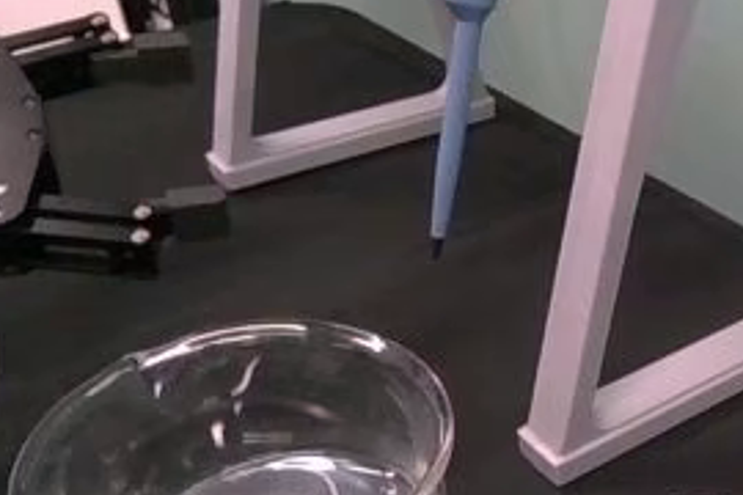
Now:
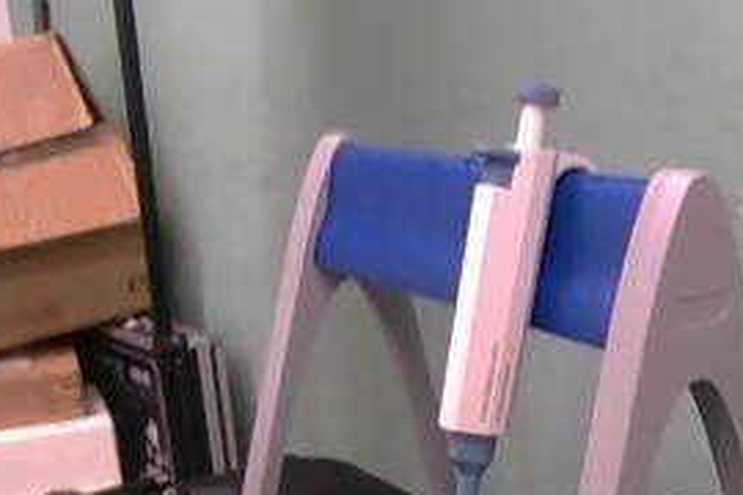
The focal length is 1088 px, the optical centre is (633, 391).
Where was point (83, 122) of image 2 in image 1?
out of view
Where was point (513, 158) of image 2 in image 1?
out of view
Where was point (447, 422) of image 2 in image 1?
out of view
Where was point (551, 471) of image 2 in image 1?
[585, 28]
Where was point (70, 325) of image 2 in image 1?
out of view
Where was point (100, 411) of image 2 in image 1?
out of view
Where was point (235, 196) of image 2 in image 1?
out of view
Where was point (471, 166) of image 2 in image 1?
out of view
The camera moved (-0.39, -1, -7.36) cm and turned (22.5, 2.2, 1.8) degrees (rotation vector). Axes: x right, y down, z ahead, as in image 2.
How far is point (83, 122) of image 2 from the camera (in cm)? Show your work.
Same point in image 1: out of view, so can't triangulate
Estimated depth ≈ 169.8 cm
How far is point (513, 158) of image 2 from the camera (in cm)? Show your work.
Same point in image 1: out of view, so can't triangulate
Estimated depth ≈ 43.4 cm
